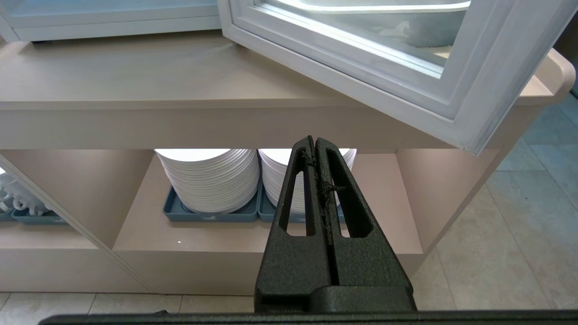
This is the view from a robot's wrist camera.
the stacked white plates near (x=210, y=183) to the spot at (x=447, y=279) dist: 965 mm
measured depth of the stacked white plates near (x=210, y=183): 717 mm
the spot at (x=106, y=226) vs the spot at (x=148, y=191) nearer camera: the spot at (x=106, y=226)
